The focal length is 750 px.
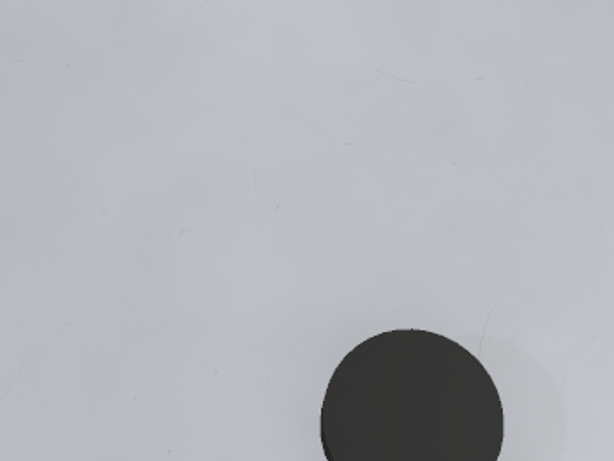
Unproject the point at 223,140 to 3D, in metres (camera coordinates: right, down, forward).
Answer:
(-0.031, -0.033, 0.279)

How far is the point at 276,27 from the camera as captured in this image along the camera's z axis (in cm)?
30.2

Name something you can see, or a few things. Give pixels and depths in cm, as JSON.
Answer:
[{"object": "cap", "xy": [410, 419], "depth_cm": 22.1}]

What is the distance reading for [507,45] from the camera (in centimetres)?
30.2

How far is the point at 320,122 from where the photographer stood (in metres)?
0.284

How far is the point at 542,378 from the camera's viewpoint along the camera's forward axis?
245mm

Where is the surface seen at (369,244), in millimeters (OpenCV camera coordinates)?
(22, 5, 263)

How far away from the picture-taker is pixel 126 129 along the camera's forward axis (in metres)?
0.280

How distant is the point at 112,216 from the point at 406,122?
0.373ft

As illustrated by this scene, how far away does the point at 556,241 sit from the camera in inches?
10.48

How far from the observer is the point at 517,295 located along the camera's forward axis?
10.12 inches

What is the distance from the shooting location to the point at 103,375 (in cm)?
24.0
